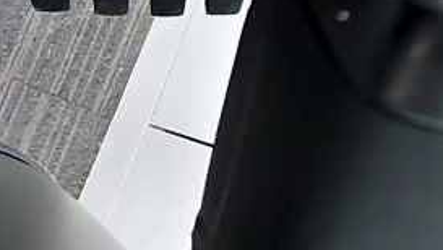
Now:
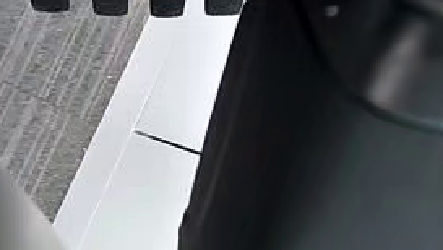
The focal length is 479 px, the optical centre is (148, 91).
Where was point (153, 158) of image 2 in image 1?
[169, 151]
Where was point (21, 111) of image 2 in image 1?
[33, 107]
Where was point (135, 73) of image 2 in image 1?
[147, 65]
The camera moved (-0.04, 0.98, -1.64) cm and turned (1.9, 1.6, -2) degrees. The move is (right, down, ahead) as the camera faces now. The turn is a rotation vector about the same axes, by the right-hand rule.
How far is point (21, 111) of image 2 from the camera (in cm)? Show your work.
In image 1: (33, 107)
Lens distortion: small
Without the rotation = (33, 107) rotated by (-1.9, -1.6, 2) degrees = (18, 119)
Disparity in y = 119 - 111 = 8 px, too small to triangulate
Depth by eye ≈ 62.2 cm
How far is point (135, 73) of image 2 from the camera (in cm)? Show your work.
In image 1: (147, 65)
Lens distortion: small
Without the rotation = (147, 65) rotated by (-1.9, -1.6, 2) degrees = (134, 81)
Disparity in y = 81 - 73 = 8 px, too small to triangulate
Depth by eye ≈ 66.4 cm
